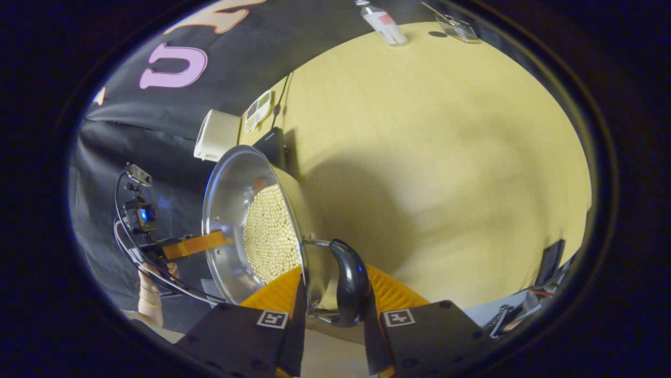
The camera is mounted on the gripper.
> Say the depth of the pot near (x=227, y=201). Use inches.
Approximately 10.6 in.
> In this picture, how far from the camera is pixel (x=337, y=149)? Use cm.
Approximately 33.7 cm.
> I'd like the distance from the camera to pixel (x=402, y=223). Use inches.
Approximately 9.8 in.
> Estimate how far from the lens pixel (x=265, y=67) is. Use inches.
Approximately 17.2 in.
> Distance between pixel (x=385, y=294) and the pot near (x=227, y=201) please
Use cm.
Approximately 29.3 cm.
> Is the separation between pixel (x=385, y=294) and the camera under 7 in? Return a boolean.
True
